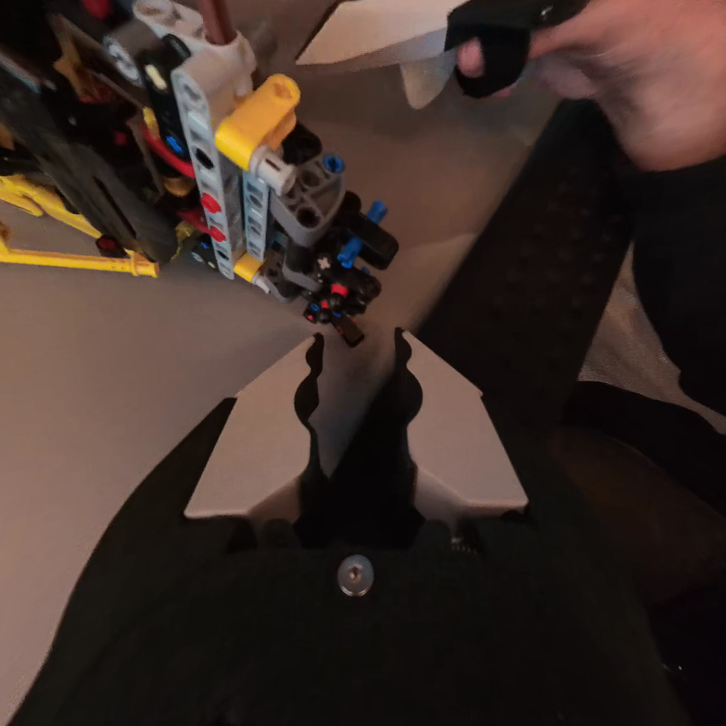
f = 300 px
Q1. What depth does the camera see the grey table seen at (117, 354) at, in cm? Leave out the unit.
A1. 13.2

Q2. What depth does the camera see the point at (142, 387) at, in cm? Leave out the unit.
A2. 13.2

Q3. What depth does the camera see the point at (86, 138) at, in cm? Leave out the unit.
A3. 6.5

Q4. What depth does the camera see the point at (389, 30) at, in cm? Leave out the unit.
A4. 12.2

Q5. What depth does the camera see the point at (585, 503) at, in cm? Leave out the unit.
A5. 6.5

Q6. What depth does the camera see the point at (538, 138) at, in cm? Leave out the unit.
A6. 23.7

